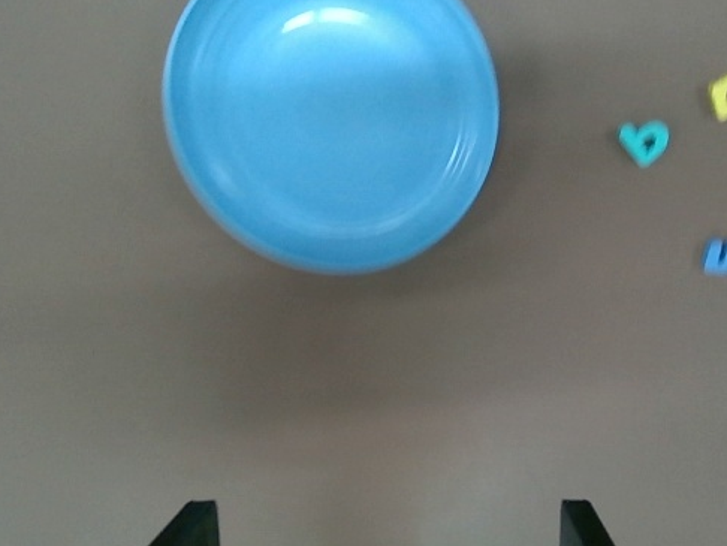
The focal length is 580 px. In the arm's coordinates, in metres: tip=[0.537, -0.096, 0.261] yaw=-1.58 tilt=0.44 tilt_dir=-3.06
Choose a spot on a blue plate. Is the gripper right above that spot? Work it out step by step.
Blue plate: at (331, 102)
Going straight down, the gripper lands at: (394, 194)
Error right in the picture: about -0.036 m
Error up in the picture: about 0.060 m
Picture right, in the arm's axes = (cos(yaw), sin(yaw)) = (cos(-1.58), sin(-1.58)) = (-0.009, -1.000)
Picture up, in the arm's axes = (-sin(yaw), cos(yaw)) = (1.000, -0.009)
Move = error right * picture right + error up * picture up = -0.036 * (-0.009, -1.000) + 0.060 * (1.000, -0.009) = (0.060, 0.035) m
Goal = tip + move = (0.537, -0.096) + (0.060, 0.035) = (0.597, -0.061) m
Length of the move = sqrt(0.060^2 + 0.035^2) = 0.069 m
Lined up (within 0.02 m)? 0.069 >= 0.02, so no
